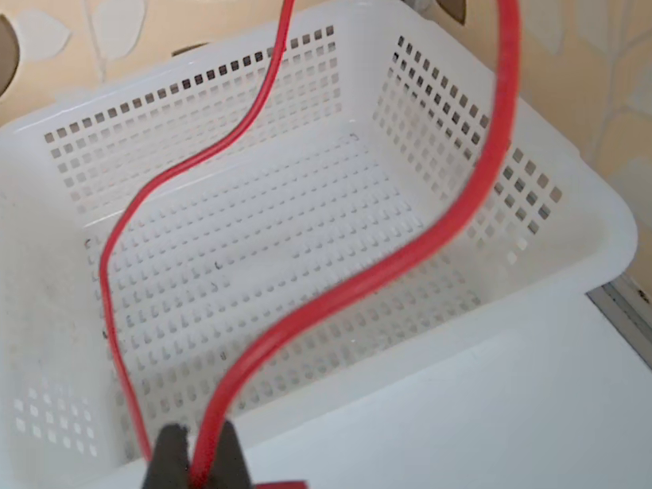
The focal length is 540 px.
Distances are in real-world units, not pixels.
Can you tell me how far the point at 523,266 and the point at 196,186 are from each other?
244 mm

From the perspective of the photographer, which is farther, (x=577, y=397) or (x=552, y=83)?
(x=552, y=83)

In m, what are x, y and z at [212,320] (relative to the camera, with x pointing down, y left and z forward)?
(0.051, 0.083, 0.391)

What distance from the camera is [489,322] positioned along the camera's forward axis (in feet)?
0.953

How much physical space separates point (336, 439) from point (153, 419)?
116 mm

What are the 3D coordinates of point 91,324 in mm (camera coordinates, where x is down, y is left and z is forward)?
(57, 173, 381)

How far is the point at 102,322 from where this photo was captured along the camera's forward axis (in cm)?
38.7

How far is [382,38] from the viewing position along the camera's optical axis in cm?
43.2

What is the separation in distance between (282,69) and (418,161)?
126mm

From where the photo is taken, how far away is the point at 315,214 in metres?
0.439

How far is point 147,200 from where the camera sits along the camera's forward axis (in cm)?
44.1

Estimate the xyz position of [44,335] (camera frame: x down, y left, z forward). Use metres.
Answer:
(0.056, 0.178, 0.323)

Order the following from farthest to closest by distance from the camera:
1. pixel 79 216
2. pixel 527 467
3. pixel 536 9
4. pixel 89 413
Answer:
pixel 536 9 > pixel 79 216 > pixel 527 467 > pixel 89 413

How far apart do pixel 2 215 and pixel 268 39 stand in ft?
0.774

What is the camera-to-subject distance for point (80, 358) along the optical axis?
0.355 meters

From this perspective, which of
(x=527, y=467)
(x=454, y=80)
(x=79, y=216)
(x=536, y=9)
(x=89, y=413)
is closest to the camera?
(x=89, y=413)

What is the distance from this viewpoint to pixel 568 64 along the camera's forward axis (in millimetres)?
447

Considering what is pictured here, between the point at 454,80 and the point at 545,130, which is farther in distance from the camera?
the point at 454,80

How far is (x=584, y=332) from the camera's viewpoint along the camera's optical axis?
15.84 inches

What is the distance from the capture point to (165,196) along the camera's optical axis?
44.4cm

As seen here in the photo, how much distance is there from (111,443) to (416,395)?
0.636 ft

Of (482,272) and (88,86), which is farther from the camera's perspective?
(88,86)

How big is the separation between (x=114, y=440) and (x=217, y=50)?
0.884 feet
